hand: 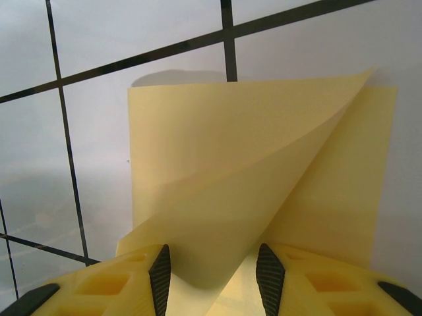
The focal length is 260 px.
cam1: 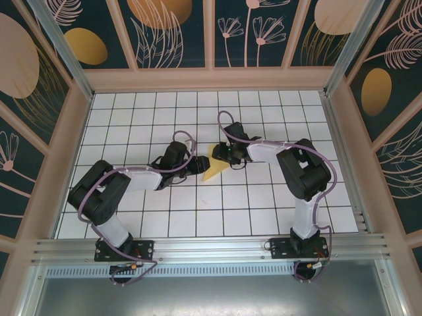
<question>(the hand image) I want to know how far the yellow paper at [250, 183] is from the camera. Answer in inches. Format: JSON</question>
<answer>{"result_in": 3.5}</answer>
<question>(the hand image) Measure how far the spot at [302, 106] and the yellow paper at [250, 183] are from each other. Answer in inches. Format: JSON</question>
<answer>{"result_in": 1.2}</answer>
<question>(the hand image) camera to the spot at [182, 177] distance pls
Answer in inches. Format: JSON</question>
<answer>{"result_in": 4.1}</answer>
